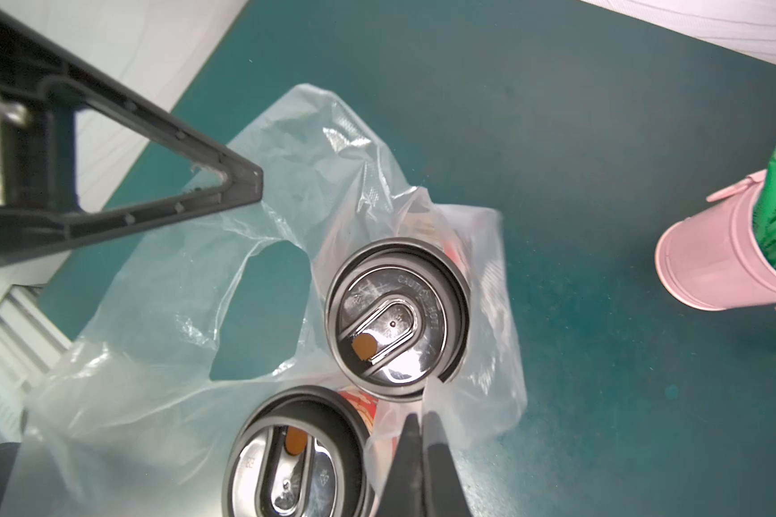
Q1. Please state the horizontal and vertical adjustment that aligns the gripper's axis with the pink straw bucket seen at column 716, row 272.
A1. Right 26.5cm / down 3.8cm

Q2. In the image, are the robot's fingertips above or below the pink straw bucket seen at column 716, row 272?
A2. Below

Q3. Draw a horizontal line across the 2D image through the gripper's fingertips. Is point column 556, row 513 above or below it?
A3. Below

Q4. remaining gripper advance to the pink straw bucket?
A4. 17.3cm

